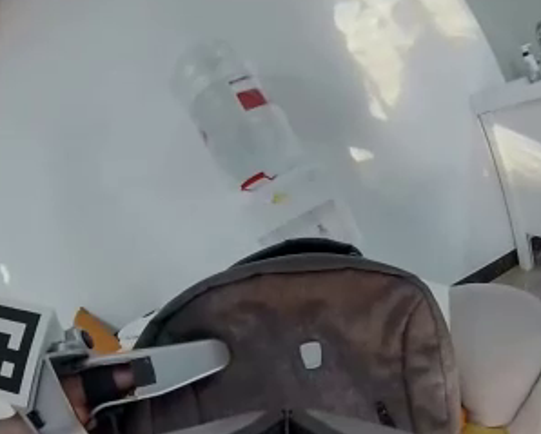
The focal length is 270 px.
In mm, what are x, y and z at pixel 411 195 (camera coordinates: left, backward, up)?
(-561, -1033, 102)

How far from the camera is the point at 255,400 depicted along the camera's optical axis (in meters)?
0.178

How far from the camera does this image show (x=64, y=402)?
11.5 centimetres

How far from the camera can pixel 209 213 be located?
3.567 ft

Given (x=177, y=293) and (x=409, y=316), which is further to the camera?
(x=177, y=293)

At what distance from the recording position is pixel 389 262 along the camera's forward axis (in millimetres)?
1070

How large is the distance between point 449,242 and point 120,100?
148.8cm

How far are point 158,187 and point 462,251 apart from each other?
4.306ft

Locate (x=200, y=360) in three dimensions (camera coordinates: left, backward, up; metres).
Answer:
(0.050, -0.171, -0.098)

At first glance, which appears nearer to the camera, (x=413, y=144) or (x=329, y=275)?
(x=329, y=275)

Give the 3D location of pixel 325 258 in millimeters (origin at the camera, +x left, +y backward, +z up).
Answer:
(-48, -235, -36)

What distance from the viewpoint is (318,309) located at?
21.6 cm

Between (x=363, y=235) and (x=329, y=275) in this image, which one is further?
(x=363, y=235)

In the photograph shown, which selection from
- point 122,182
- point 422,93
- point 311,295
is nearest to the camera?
point 311,295

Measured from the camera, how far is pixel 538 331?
1.229 feet

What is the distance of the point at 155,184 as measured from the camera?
108.5cm

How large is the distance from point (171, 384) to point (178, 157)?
1017 millimetres

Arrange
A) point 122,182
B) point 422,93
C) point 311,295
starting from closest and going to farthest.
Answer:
point 311,295 < point 422,93 < point 122,182

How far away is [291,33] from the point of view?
3.248ft

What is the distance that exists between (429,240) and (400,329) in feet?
3.263

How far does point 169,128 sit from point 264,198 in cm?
56.2

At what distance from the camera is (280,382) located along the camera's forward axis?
188mm

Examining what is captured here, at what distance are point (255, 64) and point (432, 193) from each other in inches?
33.78
